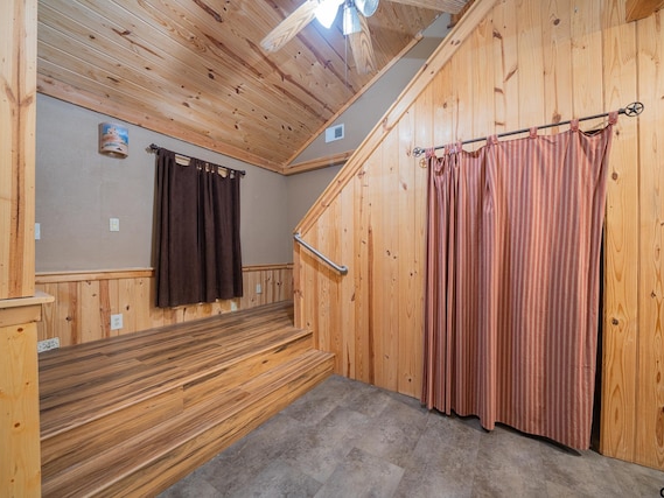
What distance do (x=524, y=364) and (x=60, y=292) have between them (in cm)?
339

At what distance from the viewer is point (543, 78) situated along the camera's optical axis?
1458mm

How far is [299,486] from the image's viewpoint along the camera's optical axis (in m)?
1.20

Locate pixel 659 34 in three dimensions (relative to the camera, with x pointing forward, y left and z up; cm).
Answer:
(119, -160, 105)

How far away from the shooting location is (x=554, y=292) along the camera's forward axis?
1.36 m

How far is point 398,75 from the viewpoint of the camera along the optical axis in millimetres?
3310

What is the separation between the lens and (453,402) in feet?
5.43

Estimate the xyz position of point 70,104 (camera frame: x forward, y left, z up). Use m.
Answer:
(2.23, 2.12, 1.18)

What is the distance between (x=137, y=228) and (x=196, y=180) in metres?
0.76

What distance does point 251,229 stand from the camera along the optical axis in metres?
3.69

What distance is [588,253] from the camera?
1299 millimetres

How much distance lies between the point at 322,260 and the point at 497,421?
1626mm

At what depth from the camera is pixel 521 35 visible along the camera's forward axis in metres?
1.53

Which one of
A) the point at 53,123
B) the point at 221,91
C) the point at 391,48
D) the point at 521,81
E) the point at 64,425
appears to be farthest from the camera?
the point at 391,48

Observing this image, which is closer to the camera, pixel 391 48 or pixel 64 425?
pixel 64 425

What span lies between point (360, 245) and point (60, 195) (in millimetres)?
2443

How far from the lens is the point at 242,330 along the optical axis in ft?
8.33

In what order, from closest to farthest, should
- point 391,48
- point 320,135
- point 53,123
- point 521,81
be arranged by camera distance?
point 521,81 → point 53,123 → point 391,48 → point 320,135

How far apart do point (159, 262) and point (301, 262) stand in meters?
1.49

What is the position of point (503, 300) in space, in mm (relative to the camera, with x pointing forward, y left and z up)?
(1531, -1046, -310)

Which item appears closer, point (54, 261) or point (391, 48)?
point (54, 261)

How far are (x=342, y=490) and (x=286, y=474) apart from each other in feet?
0.93

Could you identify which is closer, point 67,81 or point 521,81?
point 521,81
